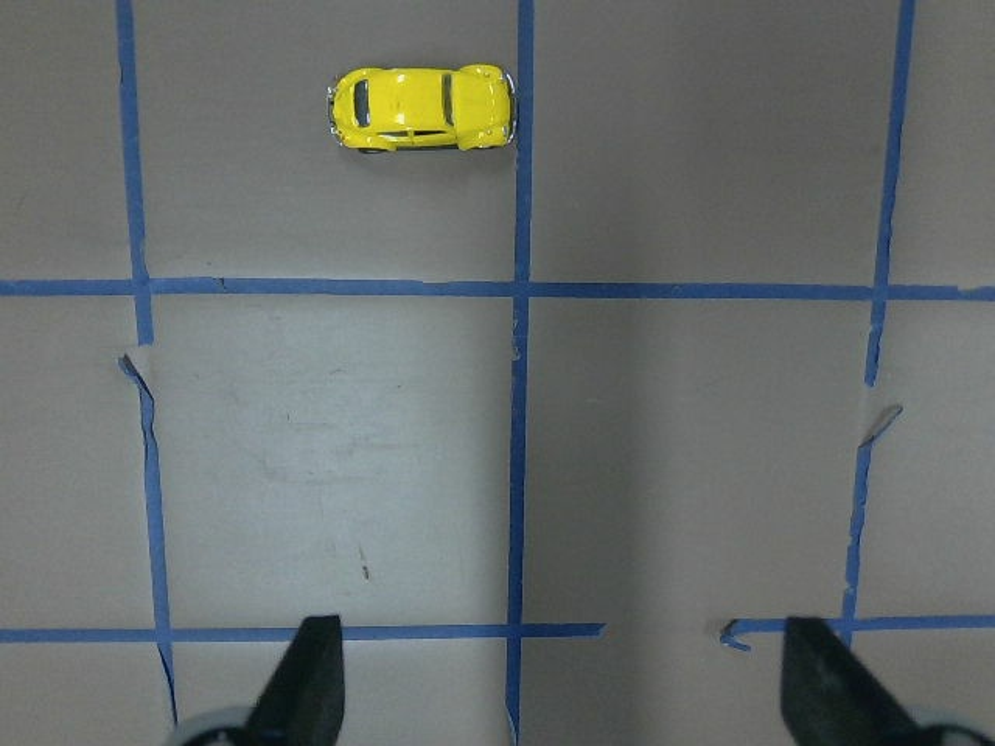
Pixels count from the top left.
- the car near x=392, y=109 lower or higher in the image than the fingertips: Higher.
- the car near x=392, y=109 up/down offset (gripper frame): 18.1 centimetres up.
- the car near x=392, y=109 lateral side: Left.
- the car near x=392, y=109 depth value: 41.7 centimetres.
